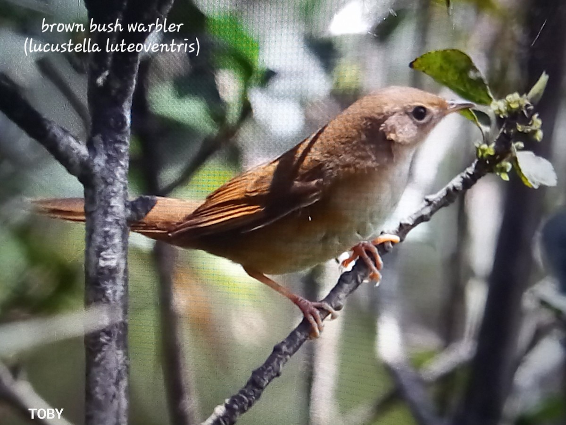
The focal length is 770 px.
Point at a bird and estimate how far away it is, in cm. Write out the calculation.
Position in the image: (305, 195)
Edge pixels: (40, 212), (471, 107)
Size in the image = √((471 - 40)² + (212 - 107)²) = 444 px
Physical size ≈ 14.1 cm
Distance from the camera = focal length × physical size / size in the image = 770 × 14.1 / 444 = 24.5 cm
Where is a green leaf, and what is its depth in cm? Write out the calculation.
Position in the image: (455, 73)
Edge pixels: (421, 55), (493, 98)
Size in the image = √((493 - 421)² + (98 - 55)²) = 84 px
Physical size ≈ 2.4 cm
Distance from the camera = focal length × physical size / size in the image = 770 × 2.4 / 84 = 22.0 cm
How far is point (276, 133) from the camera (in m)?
0.25
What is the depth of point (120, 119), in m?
0.27
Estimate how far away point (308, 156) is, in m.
0.24
